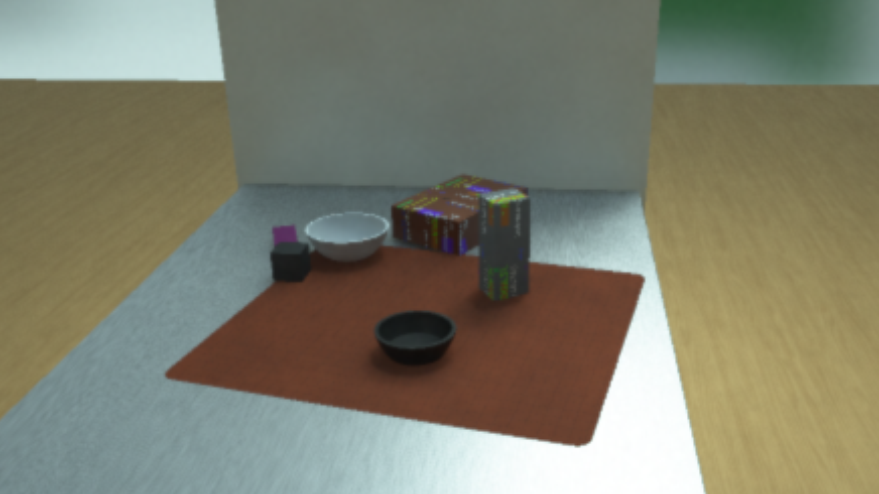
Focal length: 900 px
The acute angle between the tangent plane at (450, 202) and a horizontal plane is 0°.
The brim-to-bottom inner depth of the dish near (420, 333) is 2.0 cm.
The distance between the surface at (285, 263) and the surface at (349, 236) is 12.9 cm.
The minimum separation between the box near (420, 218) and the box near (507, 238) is 9.6 cm.
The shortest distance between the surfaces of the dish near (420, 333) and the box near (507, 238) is 9.7 cm.
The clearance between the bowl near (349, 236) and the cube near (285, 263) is 1.1 cm.
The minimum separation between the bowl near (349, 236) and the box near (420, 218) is 2.3 cm.
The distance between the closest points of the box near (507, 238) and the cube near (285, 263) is 20.7 cm.
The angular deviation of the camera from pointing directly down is 68°.
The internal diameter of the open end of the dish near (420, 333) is 7.3 cm.
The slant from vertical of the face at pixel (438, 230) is 0°.
